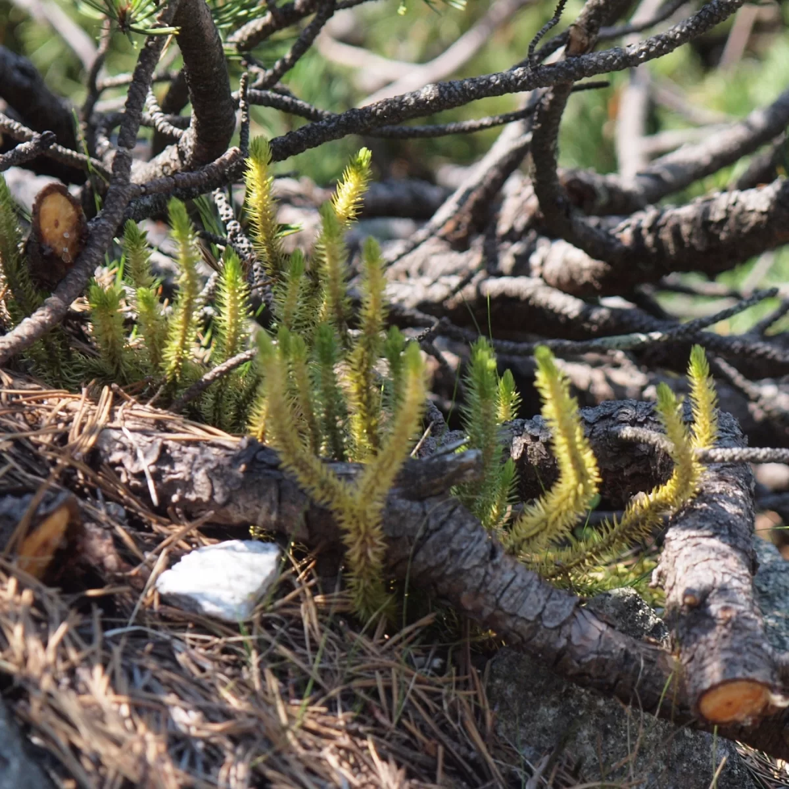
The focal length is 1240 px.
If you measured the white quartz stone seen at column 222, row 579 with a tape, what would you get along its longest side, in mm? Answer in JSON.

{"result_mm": 43}

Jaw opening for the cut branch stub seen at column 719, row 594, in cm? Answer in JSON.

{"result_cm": 3.0}

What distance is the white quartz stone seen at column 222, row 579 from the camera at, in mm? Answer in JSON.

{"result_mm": 433}

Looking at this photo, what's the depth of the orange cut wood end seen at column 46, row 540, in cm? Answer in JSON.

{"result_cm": 41.4}

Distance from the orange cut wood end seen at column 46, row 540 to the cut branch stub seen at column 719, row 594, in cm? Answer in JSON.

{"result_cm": 23.0}

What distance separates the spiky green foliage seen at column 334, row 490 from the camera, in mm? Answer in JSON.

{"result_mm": 425}

